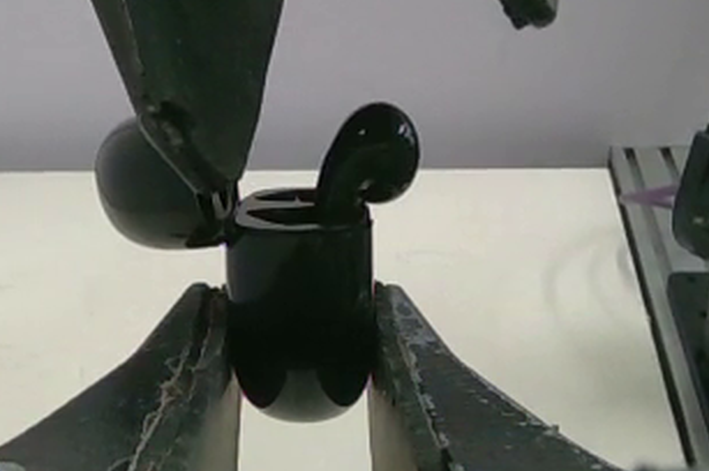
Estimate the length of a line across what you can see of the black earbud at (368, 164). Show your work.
Real size ≈ 1.3 cm
Edges: (368, 105), (368, 202)
Apparent size = 202 - 105 = 97 px
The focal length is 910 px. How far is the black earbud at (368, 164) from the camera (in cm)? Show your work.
Distance from the camera = focal length × real size / apparent size = 910 × 1.3 / 97 = 12.2 cm
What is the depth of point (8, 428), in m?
0.52
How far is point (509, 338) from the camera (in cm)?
55.5
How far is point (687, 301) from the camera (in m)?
0.56
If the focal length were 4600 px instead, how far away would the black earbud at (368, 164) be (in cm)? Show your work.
Distance from the camera = focal length × real size / apparent size = 4600 × 1.3 / 97 = 61.6 cm
